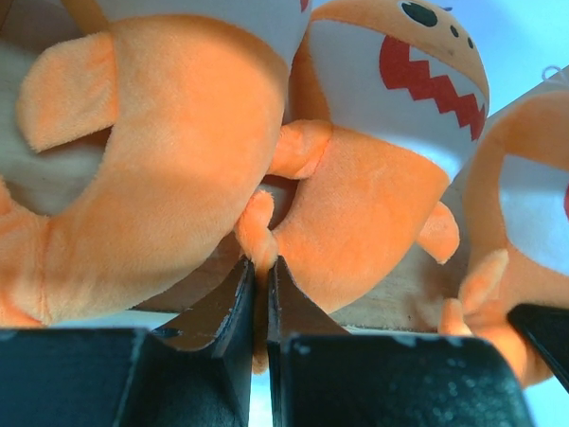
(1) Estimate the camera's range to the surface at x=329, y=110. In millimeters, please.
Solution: It's roughly 168 millimeters from the lens.
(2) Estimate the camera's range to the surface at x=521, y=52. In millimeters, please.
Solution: It's roughly 398 millimeters from the lens.
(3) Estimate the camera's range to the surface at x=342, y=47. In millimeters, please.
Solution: It's roughly 166 millimeters from the lens.
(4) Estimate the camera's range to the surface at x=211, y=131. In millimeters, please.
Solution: It's roughly 118 millimeters from the lens.
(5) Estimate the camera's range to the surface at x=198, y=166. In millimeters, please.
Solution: It's roughly 117 millimeters from the lens.
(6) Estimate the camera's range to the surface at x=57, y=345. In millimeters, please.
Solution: It's roughly 32 millimeters from the lens.
